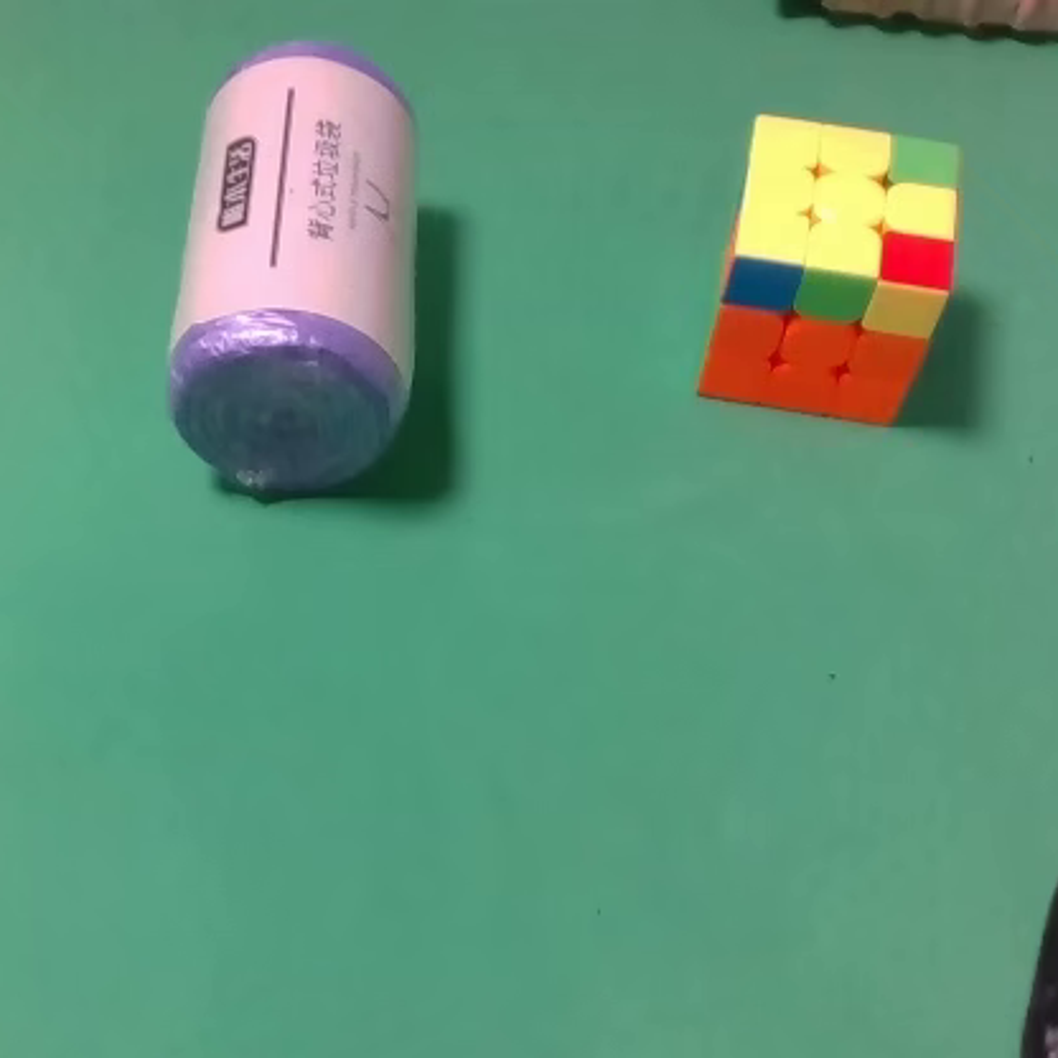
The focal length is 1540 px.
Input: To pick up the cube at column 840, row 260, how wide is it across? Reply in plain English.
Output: Somewhere near 5.5cm.
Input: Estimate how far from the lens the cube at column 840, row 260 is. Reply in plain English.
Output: The depth is 39.5cm.
